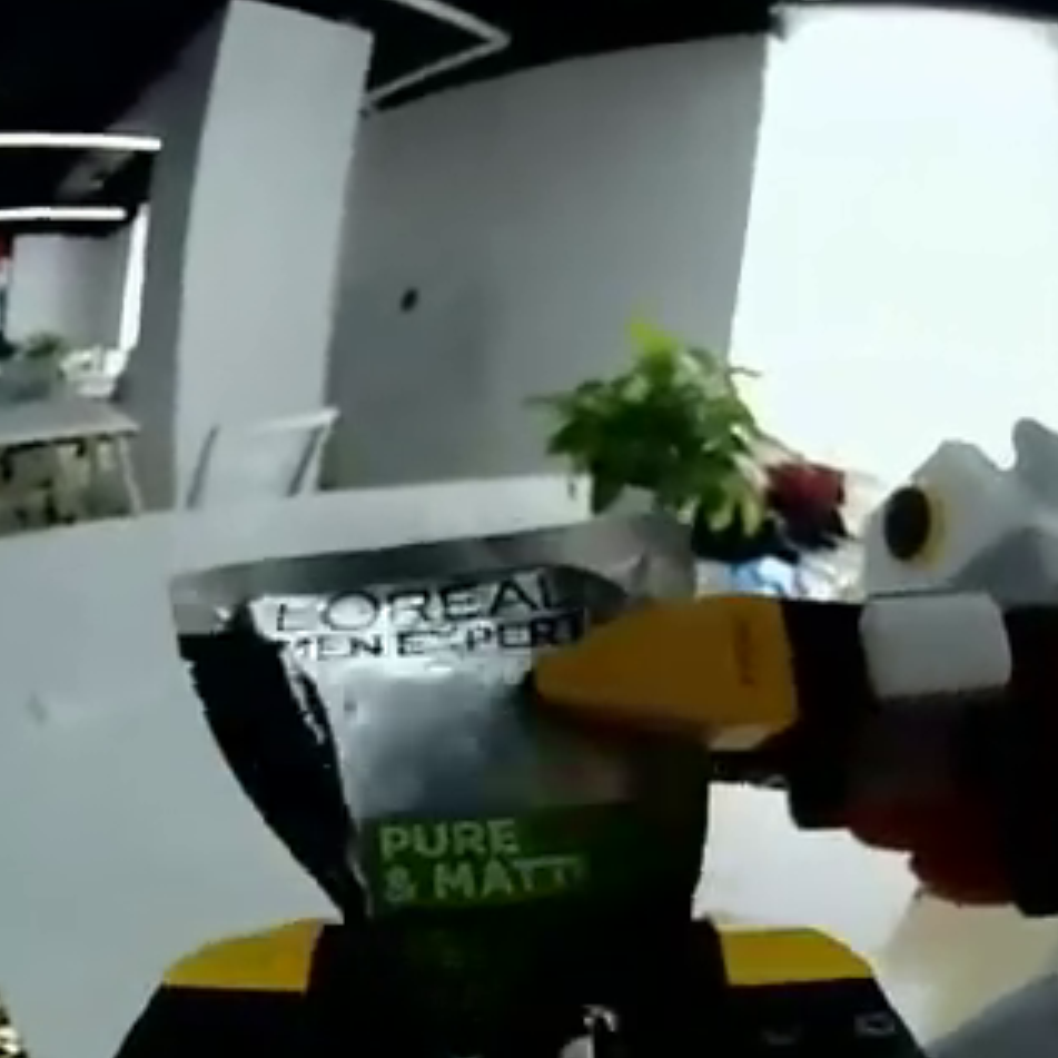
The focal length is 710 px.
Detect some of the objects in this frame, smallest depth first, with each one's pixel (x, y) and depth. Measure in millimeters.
- green potted plant: [675, 425], 1006 mm
- white chair: [255, 462], 1324 mm

